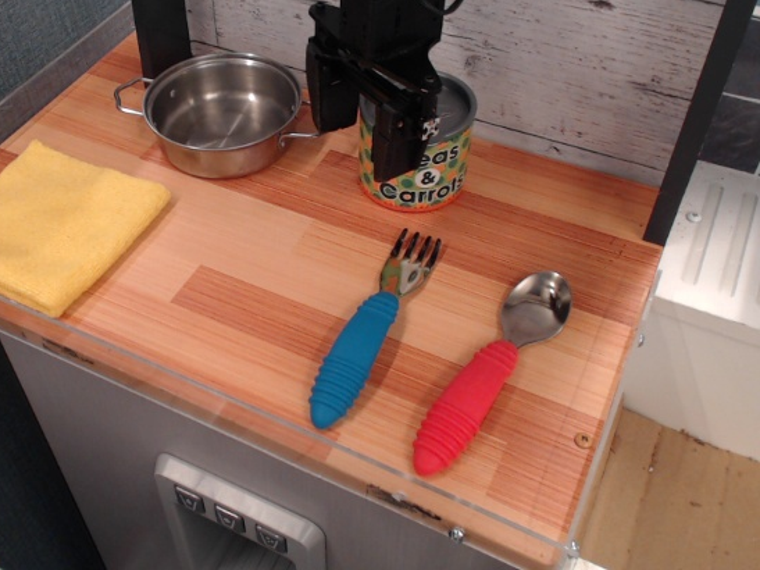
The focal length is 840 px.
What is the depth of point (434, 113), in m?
0.412
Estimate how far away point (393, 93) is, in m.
0.425
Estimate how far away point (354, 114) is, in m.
0.490
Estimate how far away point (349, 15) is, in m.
0.415
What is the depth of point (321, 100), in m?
0.469
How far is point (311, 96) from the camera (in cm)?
47.3
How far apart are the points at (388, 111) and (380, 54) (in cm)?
3.0
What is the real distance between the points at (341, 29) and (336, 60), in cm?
2.9
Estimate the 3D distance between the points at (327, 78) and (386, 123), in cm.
6.3
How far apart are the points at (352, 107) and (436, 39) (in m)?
0.073
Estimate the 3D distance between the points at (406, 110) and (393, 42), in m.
0.036
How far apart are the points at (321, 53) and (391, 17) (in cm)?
5.9
